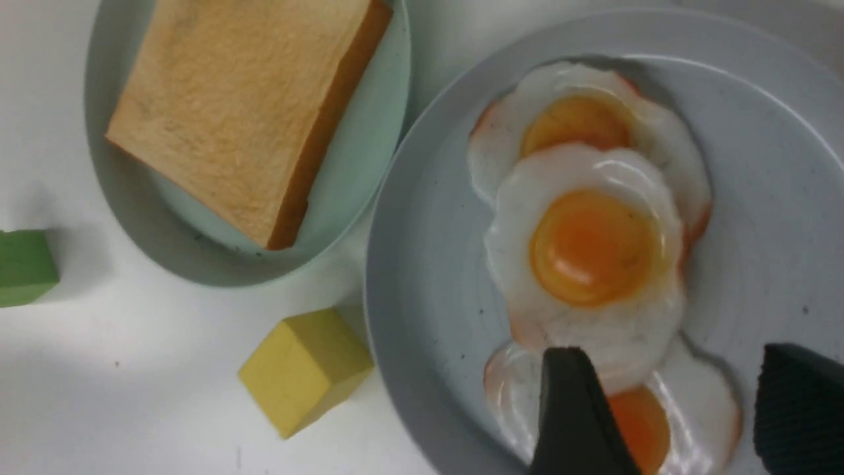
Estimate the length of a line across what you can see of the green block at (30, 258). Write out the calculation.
Physical span ≈ 4.3 cm
Edges: (30, 229), (30, 303)
Span in the image = 303 − 229 = 74 px
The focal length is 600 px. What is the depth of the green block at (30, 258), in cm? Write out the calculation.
Distance from the camera = focal length × physical span / span in the image = 600 × 4.3 / 74 = 34.9 cm
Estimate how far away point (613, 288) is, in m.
0.201
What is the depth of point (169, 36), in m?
0.287
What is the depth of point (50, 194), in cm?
35.5
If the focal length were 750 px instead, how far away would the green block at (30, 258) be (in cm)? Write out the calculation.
Distance from the camera = focal length × physical span / span in the image = 750 × 4.3 / 74 = 43.6 cm
